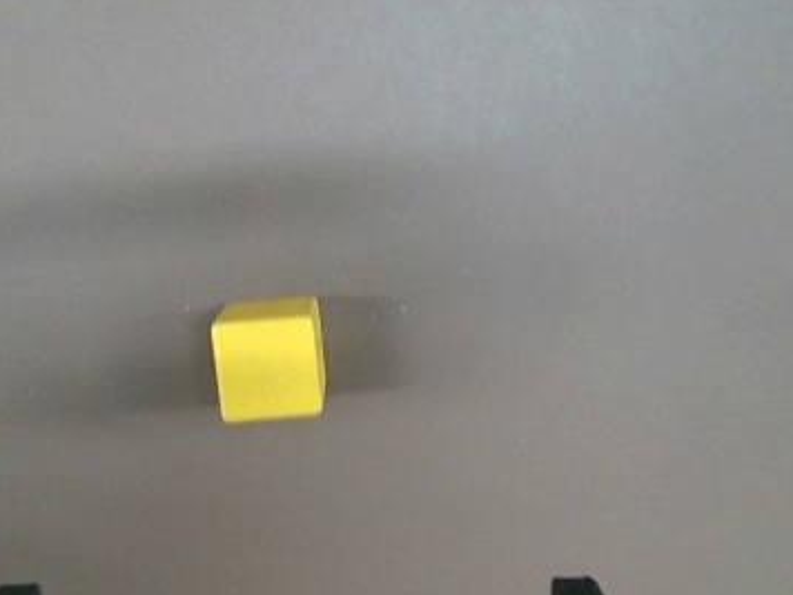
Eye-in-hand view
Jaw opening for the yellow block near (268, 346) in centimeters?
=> 5 cm
